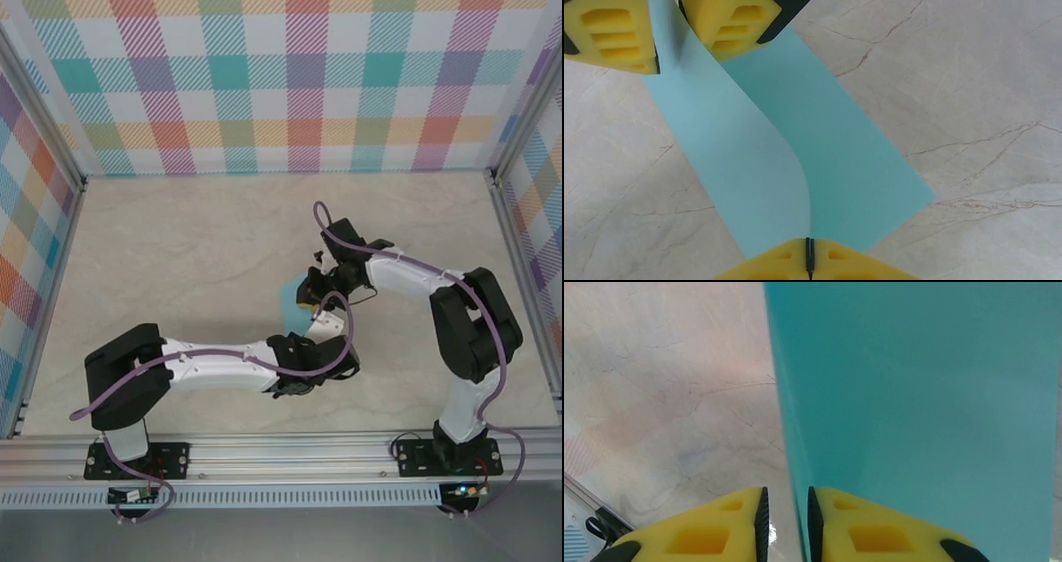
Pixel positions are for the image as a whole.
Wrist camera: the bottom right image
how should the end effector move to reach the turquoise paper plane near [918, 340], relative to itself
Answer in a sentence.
It needs 42 mm right, 34 mm up and 37 mm forward.

